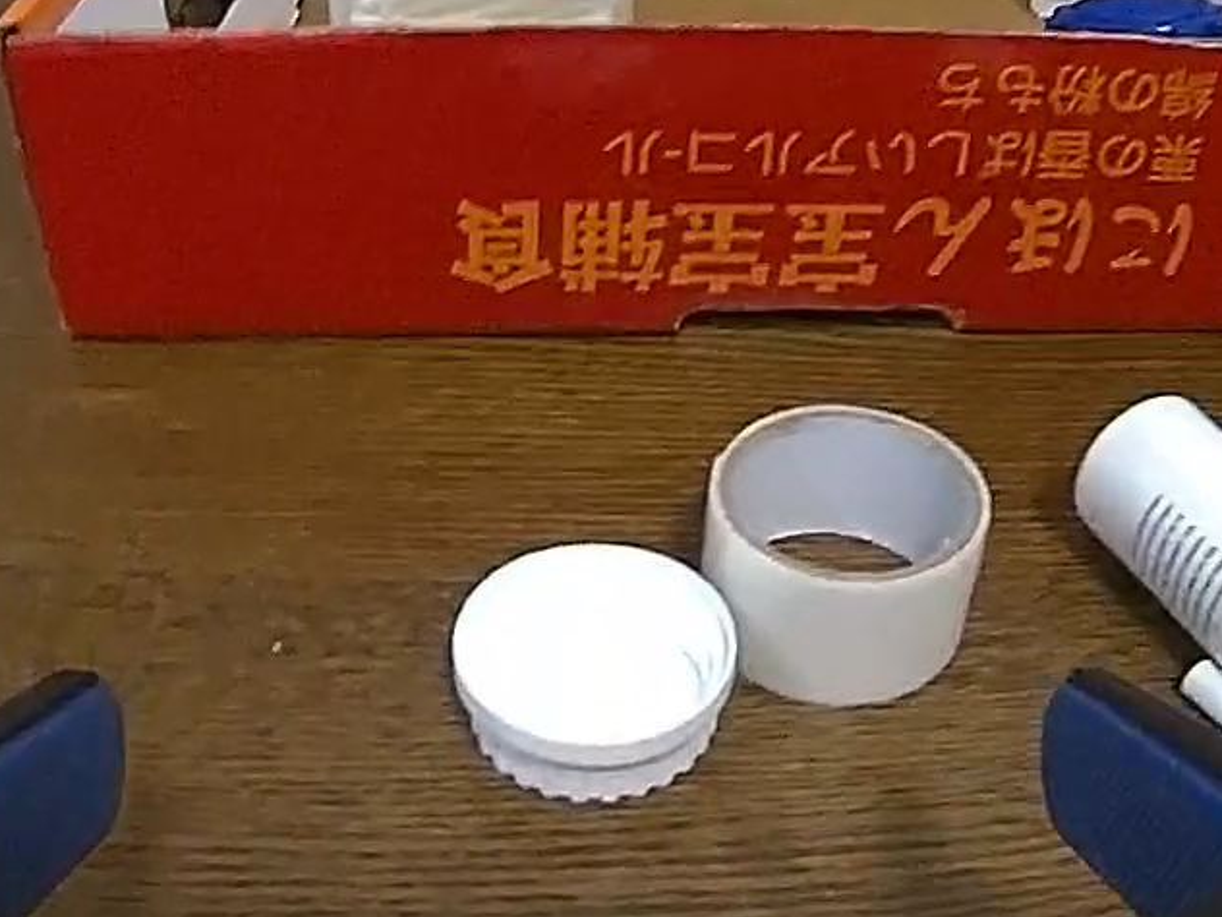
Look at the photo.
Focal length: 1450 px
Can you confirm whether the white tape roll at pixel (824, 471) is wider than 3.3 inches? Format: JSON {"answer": false}
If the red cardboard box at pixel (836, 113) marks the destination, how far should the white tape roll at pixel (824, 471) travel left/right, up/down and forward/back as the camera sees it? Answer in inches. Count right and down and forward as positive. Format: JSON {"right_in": 0.3, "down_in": -2.6, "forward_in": 1.2}
